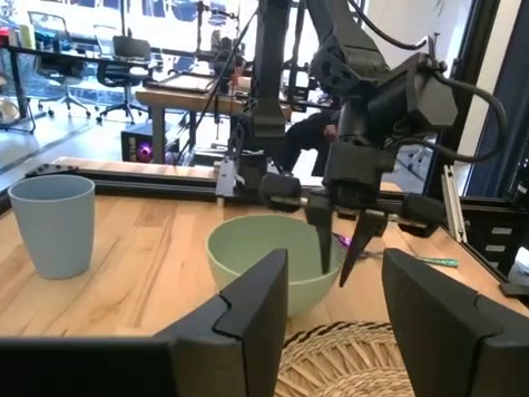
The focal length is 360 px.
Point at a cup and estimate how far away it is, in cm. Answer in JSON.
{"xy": [61, 228], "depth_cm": 38.7}
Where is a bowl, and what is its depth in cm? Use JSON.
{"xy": [247, 235], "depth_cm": 47.5}
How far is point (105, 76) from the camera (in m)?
3.81
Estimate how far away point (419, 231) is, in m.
0.39
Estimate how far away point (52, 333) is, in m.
0.34
